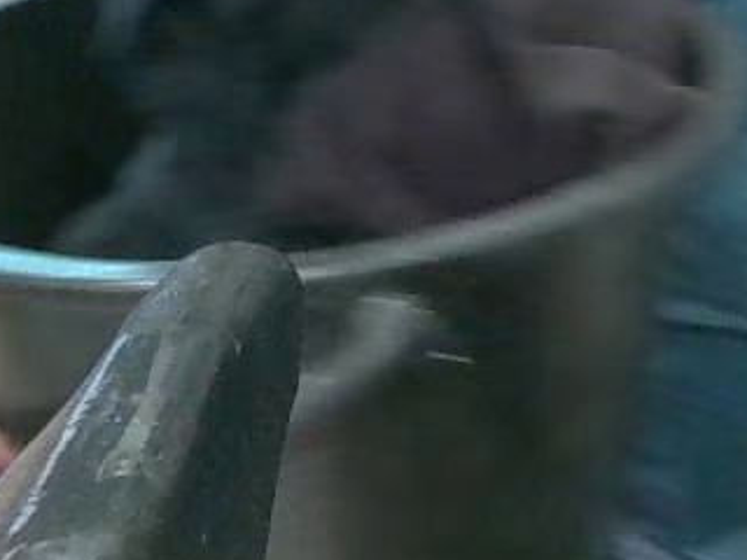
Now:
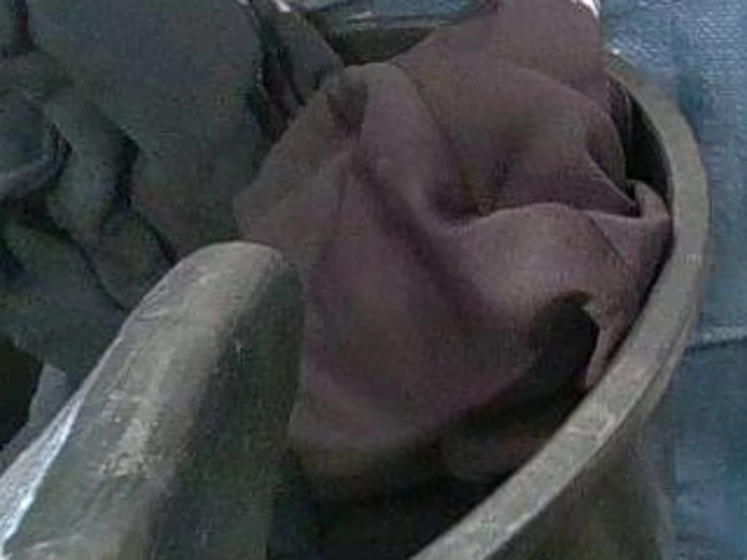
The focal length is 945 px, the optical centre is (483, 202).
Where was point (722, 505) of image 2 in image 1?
[688, 490]
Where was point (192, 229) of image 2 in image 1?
[313, 48]
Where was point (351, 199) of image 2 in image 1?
[456, 35]
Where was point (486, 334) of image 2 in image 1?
[540, 143]
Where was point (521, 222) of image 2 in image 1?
[593, 60]
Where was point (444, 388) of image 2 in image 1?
[491, 192]
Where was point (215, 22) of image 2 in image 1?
out of view
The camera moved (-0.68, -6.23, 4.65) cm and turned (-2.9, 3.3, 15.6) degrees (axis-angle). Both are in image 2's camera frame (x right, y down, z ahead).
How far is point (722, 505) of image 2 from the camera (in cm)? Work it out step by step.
In image 1: (688, 490)
Lens distortion: small
Corrected for the turn = (688, 490) rotated by (2.9, -3.3, -15.6) degrees = (692, 379)
Shift in y = 379 - 505 = -126 px
Pixels from centre = 379 - 202 = 177 px
Depth = (focal length * move down - pixels from centre * move ahead) / shift = (945 * (-6.23) - 177 * 4.65) / (-126) = (-5887.35 - 823.05) / (-126) = -6710.4 / (-126) = 53.3 cm
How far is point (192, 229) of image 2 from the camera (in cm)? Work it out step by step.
In image 1: (313, 48)
Lens distortion: small
Corrected for the turn = (313, 48) rotated by (2.9, -3.3, -15.6) degrees = (212, 57)
Shift in y = 57 - 229 = -172 px
Pixels from centre = 57 - 202 = -145 px
Depth = (focal length * move down - pixels from centre * move ahead) / shift = (945 * (-6.23) - (-145) * 4.65) / (-172) = (-5887.35 - (-674.25)) / (-172) = -5213.1 / (-172) = 30.3 cm
